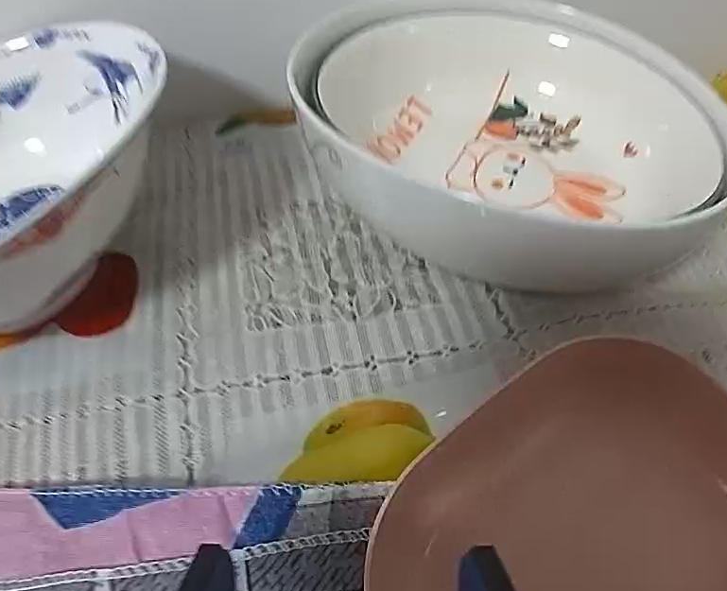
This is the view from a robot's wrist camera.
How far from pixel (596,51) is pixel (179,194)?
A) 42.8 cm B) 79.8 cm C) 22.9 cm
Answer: C
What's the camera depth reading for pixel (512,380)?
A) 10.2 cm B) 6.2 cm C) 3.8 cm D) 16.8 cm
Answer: D
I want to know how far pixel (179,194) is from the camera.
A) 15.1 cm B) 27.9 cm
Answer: B
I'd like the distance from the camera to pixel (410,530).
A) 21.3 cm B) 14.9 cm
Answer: B
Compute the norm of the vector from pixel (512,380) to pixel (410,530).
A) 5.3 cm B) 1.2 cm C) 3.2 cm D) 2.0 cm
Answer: A
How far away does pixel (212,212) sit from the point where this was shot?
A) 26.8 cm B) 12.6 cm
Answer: A
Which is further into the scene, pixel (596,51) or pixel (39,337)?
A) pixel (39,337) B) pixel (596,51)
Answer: B
